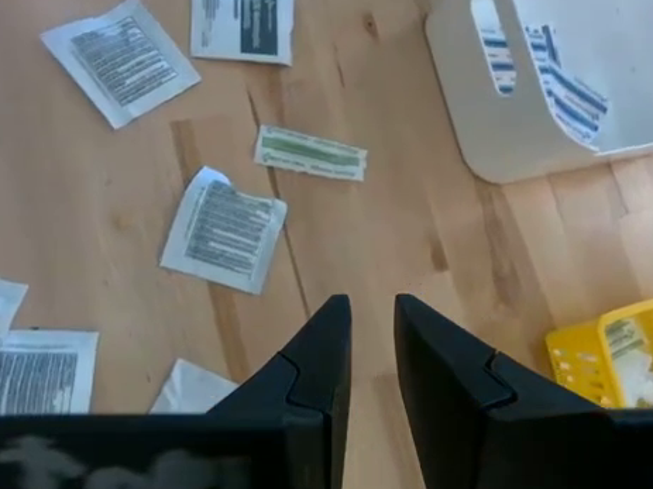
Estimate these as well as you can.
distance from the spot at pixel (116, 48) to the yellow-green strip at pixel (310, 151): 11.0 cm
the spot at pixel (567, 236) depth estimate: 28.7 cm
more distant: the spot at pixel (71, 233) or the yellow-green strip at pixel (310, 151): The yellow-green strip at pixel (310, 151)
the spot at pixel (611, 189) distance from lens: 30.2 cm
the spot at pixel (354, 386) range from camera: 23.6 cm
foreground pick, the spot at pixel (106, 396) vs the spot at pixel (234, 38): The spot at pixel (106, 396)
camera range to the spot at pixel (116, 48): 23.2 cm
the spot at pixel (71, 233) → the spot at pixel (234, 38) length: 13.2 cm
